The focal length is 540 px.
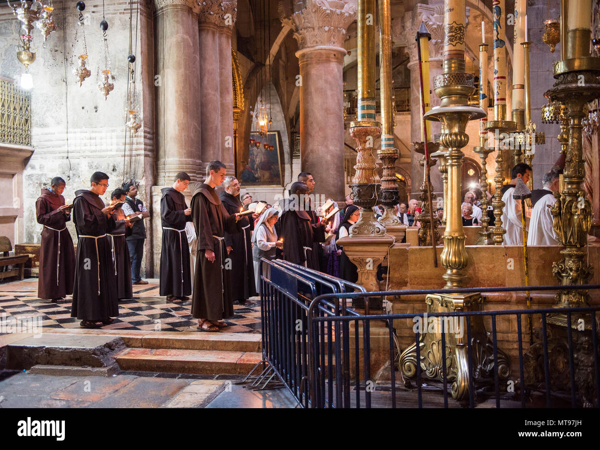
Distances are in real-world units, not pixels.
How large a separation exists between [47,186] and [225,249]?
239 inches

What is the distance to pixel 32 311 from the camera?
25.1 ft

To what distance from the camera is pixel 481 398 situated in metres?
4.18

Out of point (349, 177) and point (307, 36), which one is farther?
point (349, 177)

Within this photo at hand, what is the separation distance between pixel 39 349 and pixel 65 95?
7.35m

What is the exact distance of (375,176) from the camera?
20.0 feet

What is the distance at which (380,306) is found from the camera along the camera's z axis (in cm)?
516

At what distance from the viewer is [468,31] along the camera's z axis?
2618 cm

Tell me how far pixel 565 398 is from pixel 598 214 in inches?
97.9

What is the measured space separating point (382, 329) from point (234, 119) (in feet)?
55.3

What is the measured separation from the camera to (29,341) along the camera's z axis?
5.84 meters

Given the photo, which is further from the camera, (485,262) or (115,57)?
(115,57)

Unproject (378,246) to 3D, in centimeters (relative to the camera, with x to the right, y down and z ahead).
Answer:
(77, 21, 525)

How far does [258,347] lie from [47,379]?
84.0 inches

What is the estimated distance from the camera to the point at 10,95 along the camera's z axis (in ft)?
36.9

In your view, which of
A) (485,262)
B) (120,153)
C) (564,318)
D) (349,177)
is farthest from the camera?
(349,177)

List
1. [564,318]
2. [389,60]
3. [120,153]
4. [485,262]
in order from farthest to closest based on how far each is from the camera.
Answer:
[120,153] → [389,60] → [485,262] → [564,318]

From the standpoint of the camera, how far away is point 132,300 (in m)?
8.62

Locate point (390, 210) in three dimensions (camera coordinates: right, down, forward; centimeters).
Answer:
(139, -22, 821)

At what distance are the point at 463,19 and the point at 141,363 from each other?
14.7 ft

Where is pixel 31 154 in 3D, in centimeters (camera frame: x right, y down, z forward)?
(-579, -151, 1158)

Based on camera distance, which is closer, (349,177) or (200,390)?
(200,390)

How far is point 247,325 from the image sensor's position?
22.0 feet
